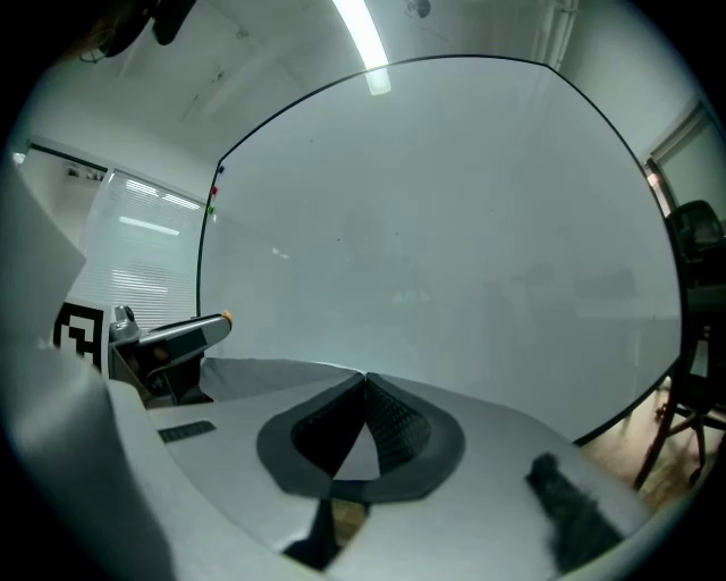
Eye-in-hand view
Q1. What's the as-the-crow-flies distance from the point at column 492, row 275 to the point at column 294, row 365 in millimeters?
A1. In the real scene, the point at column 492, row 275 and the point at column 294, row 365 are separated by 294 mm, point to point.

Q2. I'd like to know how much farther the point at column 263, row 156 is than the point at column 484, row 385 from where the camera is. Measure in millimeters.
A2. Behind the point at column 484, row 385, at a greater camera distance, sits the point at column 263, row 156, by 169 mm.

Q3. At what distance from the camera does the point at column 364, row 348 appear in millimeters?
A3. Relative to the camera, the point at column 364, row 348 sits at a depth of 208 mm.

